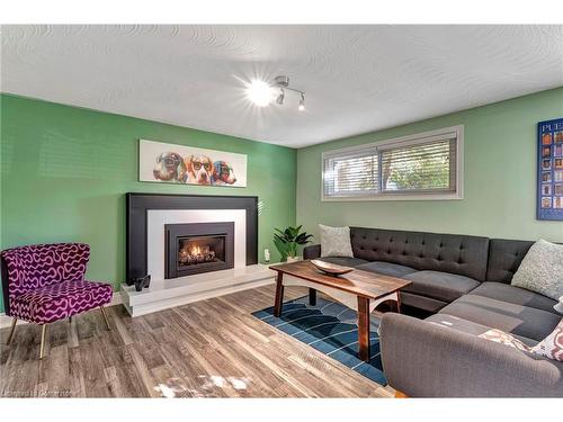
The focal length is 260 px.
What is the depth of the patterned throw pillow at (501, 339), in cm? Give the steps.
Edge pixels: (479, 334), (531, 351)
True size ≈ 28.4 cm
Apparent size = √((531 - 479)² + (351 - 334)²) = 55 px
Distance from the camera = focal length × true size / apparent size = 260 × 28.4 / 55 = 134.3 cm
